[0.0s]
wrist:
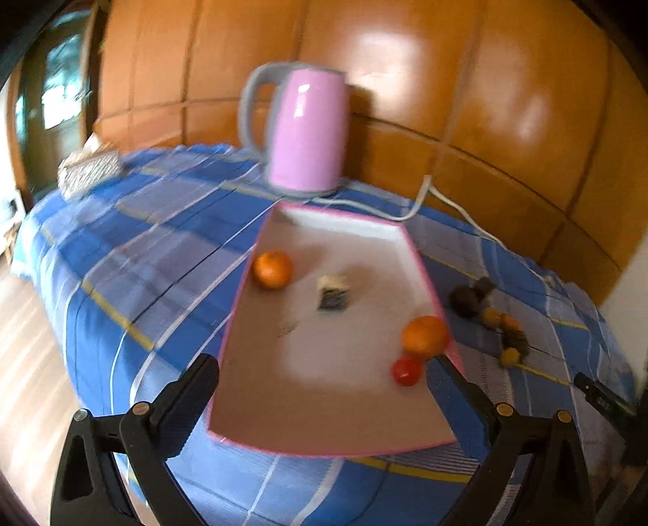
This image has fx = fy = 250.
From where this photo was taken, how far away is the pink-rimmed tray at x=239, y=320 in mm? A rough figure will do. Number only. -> 195
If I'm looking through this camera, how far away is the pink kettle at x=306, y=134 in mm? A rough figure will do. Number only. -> 348
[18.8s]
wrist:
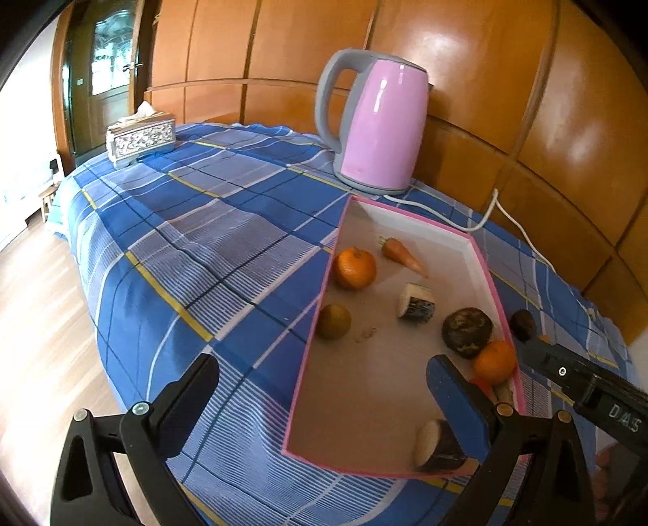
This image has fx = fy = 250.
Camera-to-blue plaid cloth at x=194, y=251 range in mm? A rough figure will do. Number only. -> 230
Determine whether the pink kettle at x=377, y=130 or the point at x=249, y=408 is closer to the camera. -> point at x=249, y=408
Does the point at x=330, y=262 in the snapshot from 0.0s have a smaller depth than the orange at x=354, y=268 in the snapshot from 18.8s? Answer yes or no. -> No.
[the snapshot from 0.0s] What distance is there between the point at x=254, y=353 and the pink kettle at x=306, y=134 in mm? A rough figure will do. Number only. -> 335
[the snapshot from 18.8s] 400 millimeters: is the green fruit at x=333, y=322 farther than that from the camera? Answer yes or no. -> No.
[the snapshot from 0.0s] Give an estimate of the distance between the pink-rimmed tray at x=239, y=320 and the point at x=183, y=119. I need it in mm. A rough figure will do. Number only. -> 778
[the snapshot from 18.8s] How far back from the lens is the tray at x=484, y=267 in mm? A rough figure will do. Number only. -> 256
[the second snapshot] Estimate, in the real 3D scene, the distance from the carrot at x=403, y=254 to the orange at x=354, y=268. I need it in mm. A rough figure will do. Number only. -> 85
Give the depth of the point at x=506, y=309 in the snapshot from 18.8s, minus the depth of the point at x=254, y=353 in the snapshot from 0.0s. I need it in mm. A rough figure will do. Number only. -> 77
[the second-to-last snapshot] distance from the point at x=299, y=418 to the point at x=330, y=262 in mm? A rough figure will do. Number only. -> 184
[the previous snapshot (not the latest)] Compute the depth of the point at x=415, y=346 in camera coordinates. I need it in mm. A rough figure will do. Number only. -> 193
